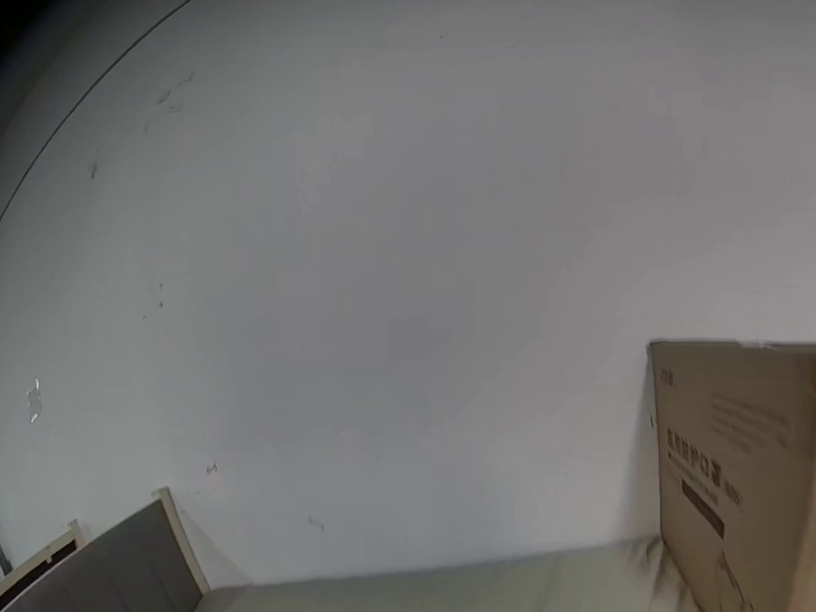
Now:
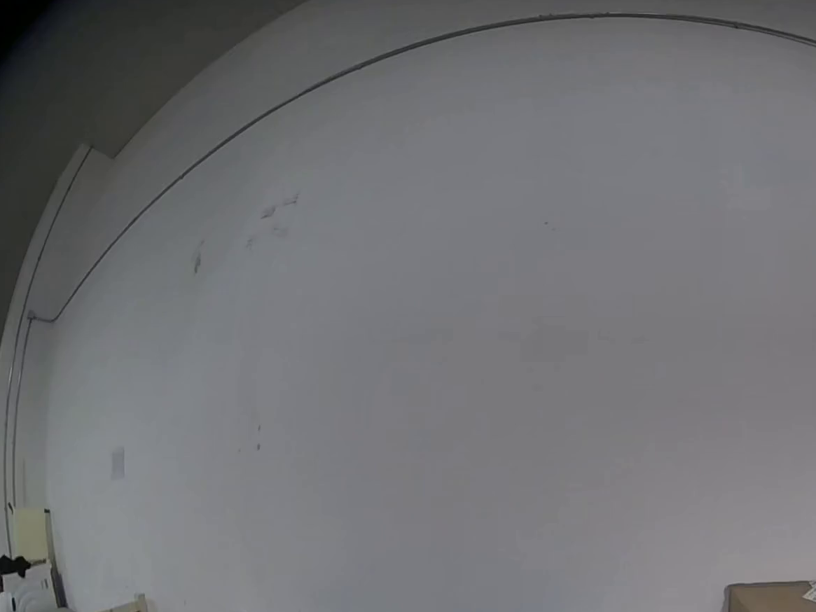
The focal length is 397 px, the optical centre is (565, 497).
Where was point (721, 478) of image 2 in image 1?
[628, 230]
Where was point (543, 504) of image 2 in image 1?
[444, 271]
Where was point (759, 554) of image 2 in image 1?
[678, 305]
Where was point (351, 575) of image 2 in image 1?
[259, 398]
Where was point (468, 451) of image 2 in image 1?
[365, 236]
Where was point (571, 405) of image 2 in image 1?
[467, 174]
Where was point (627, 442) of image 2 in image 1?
[527, 201]
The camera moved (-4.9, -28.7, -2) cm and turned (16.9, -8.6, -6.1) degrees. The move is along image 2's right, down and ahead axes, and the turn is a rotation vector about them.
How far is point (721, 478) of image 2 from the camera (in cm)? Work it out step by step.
Same point in image 1: (628, 230)
Lens distortion: too large to triangulate
Depth by eye ≈ 87.1 cm
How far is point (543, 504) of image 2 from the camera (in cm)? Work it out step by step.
Same point in image 1: (444, 271)
Lens distortion: too large to triangulate
Depth by eye ≈ 92.3 cm
